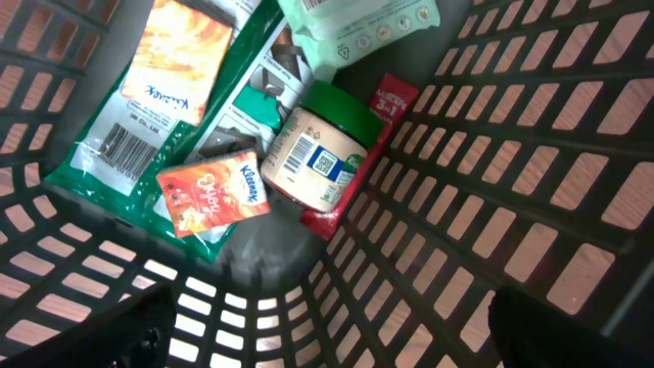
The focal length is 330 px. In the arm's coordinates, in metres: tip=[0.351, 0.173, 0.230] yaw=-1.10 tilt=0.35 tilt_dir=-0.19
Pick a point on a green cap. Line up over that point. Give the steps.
Green cap: pixel (332, 103)
Where the gripper would land: (283, 193)
Gap right in the picture ≈ 0.035 m
Gap up in the picture ≈ 0.064 m
Picture right, in the arm's axes = (cos(yaw), sin(yaw)) = (cos(-1.10), sin(-1.10)) = (0.454, -0.891)
Picture up, in the arm's axes = (-sin(yaw), cos(yaw)) = (0.891, 0.454)
Move = gap right · picture right + gap up · picture up = 0.035 · (0.454, -0.891) + 0.064 · (0.891, 0.454) = (0.073, -0.002) m
Goal = tip + move = (0.351, 0.173) + (0.073, -0.002) = (0.424, 0.171) m
Length of the move = √(0.073² + (-0.002)²) = 0.073 m
Lined up before the move (within 0.02 m)? 0.073 ≥ 0.02, so no
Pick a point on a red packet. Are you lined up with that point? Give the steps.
Red packet: pixel (395, 95)
Where the gripper would land: (283, 193)
Gap right in the picture ≈ 0.104 m
Gap up in the picture ≈ 0.075 m
Picture right, in the arm's axes = (cos(yaw), sin(yaw)) = (cos(-1.10), sin(-1.10)) = (0.454, -0.891)
Picture up, in the arm's axes = (-sin(yaw), cos(yaw)) = (0.891, 0.454)
Move = gap right · picture right + gap up · picture up = 0.104 · (0.454, -0.891) + 0.075 · (0.891, 0.454) = (0.114, -0.059) m
Goal = tip + move = (0.351, 0.173) + (0.114, -0.059) = (0.465, 0.114) m
Length of the move = √(0.114² + (-0.059)²) = 0.128 m
Lined up (within 0.02 m)? 0.128 ≥ 0.02, so no
